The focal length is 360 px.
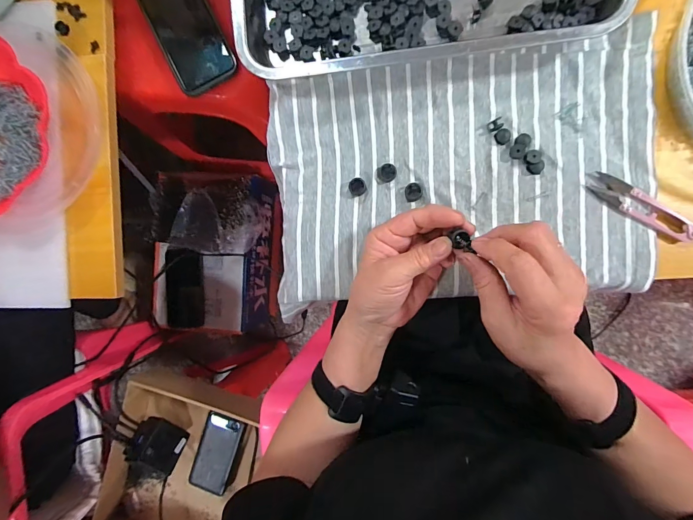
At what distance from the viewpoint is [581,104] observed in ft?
1.118

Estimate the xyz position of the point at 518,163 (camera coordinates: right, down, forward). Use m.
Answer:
(0.165, -0.092, 0.349)

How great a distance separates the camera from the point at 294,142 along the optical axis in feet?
1.233

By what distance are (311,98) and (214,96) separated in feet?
0.637

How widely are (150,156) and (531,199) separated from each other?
2.558 ft

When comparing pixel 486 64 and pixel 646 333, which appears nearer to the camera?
pixel 486 64

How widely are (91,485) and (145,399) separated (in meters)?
0.152

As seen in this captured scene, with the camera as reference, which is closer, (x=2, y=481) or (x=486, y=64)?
(x=486, y=64)

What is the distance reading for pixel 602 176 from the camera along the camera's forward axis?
34.1 centimetres

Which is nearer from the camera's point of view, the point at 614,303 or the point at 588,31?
the point at 588,31

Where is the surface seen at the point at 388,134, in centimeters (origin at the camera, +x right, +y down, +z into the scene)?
(4.2, -12.6, 36.4)

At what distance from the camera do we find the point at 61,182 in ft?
1.464

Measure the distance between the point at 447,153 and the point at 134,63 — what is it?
41.9cm

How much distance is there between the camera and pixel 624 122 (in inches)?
13.24

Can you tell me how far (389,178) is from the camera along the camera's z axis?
14.38 inches

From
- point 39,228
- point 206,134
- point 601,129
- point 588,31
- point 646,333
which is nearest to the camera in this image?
point 588,31

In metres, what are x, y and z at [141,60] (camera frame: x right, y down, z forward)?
(-0.269, -0.261, 0.476)

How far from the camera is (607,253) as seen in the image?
0.344 metres

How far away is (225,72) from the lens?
468 mm

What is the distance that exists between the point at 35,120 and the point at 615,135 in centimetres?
63.1

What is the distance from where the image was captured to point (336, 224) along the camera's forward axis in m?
0.376

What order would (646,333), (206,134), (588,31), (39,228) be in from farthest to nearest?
(206,134)
(646,333)
(39,228)
(588,31)

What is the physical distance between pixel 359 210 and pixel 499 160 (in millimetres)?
145
